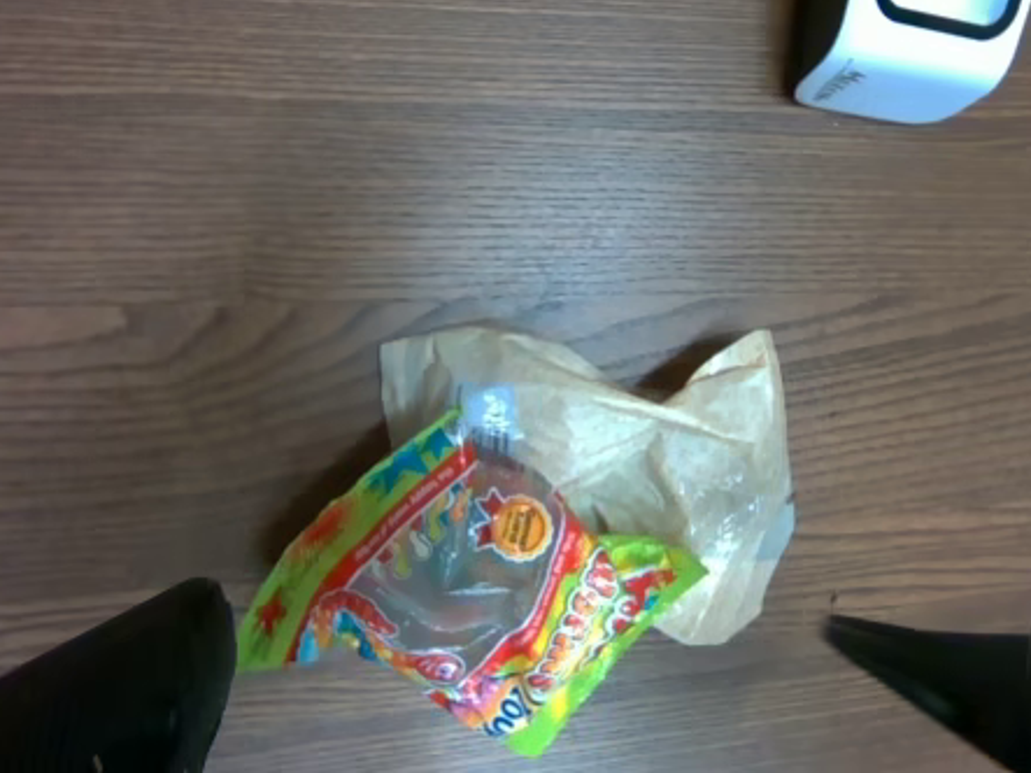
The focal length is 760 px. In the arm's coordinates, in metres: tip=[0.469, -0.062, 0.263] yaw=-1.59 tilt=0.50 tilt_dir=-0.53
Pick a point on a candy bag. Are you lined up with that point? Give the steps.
Candy bag: at (443, 576)
Spot straight below the gripper: (477, 421)
Offset right in the picture ≈ -0.015 m
Offset up in the picture ≈ -0.057 m
Picture right, in the arm's axes = (cos(yaw), sin(yaw)) = (cos(-1.59), sin(-1.59)) = (-0.019, -1.000)
Picture up, in the arm's axes = (-sin(yaw), cos(yaw)) = (1.000, -0.019)
Move = offset right * picture right + offset up * picture up = -0.015 * (-0.019, -1.000) + (-0.057) * (1.000, -0.019) = (-0.057, 0.016) m
Goal = tip + move = (0.469, -0.062) + (-0.057, 0.016) = (0.412, -0.046) m
Distance to move = sqrt((-0.057)^2 + 0.016^2) = 0.059 m
Lined up (within 0.02 m)? 0.059 >= 0.02, so no
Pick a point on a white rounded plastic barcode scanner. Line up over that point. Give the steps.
White rounded plastic barcode scanner: at (913, 19)
Spot straight below the gripper: (477, 421)
Offset right in the picture ≈ 0.185 m
Offset up in the picture ≈ 0.177 m
Picture right, in the arm's axes = (cos(yaw), sin(yaw)) = (cos(-1.59), sin(-1.59)) = (-0.019, -1.000)
Picture up, in the arm's axes = (-sin(yaw), cos(yaw)) = (1.000, -0.019)
Move = offset right * picture right + offset up * picture up = 0.185 * (-0.019, -1.000) + 0.177 * (1.000, -0.019) = (0.173, -0.188) m
Goal = tip + move = (0.469, -0.062) + (0.173, -0.188) = (0.642, -0.250) m
Distance to move = sqrt(0.173^2 + (-0.188)^2) = 0.255 m
Lined up before the move (within 0.02 m)? 0.255 >= 0.02, so no
